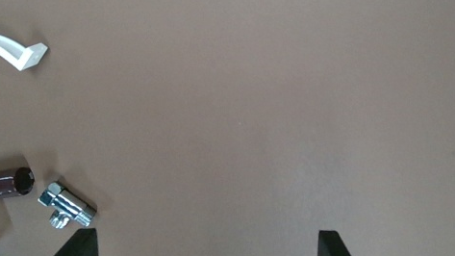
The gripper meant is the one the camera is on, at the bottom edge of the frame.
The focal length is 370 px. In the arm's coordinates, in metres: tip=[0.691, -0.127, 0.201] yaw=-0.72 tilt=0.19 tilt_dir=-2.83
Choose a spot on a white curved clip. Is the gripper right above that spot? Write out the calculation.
White curved clip: pixel (23, 58)
Going straight down, the gripper lands at: (240, 122)
Offset right in the image ≈ -0.201 m
Offset up in the image ≈ 0.067 m
Image right, in the arm's axes = (cos(yaw), sin(yaw)) = (cos(-0.72), sin(-0.72)) = (0.752, -0.659)
Image up, in the arm's axes = (-sin(yaw), cos(yaw)) = (0.659, 0.752)
Move = offset right × image right + offset up × image up = -0.201 × (0.752, -0.659) + 0.067 × (0.659, 0.752) = (-0.107, 0.183) m
Goal = tip + move = (0.691, -0.127) + (-0.107, 0.183) = (0.584, 0.056) m
Distance to move = √((-0.107)² + 0.183²) = 0.212 m
Lined up (within 0.02 m)? 0.212 ≥ 0.02, so no
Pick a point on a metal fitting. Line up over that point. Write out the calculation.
Metal fitting: pixel (68, 206)
Going straight down, the gripper lands at: (240, 122)
Offset right in the image ≈ -0.182 m
Offset up in the image ≈ -0.089 m
Image right, in the arm's axes = (cos(yaw), sin(yaw)) = (cos(-0.72), sin(-0.72)) = (0.752, -0.659)
Image up, in the arm's axes = (-sin(yaw), cos(yaw)) = (0.659, 0.752)
Move = offset right × image right + offset up × image up = -0.182 × (0.752, -0.659) + (-0.089) × (0.659, 0.752) = (-0.196, 0.053) m
Goal = tip + move = (0.691, -0.127) + (-0.196, 0.053) = (0.495, -0.074) m
Distance to move = √((-0.196)² + 0.053²) = 0.203 m
Lined up before moving (within 0.02 m)? 0.203 ≥ 0.02, so no
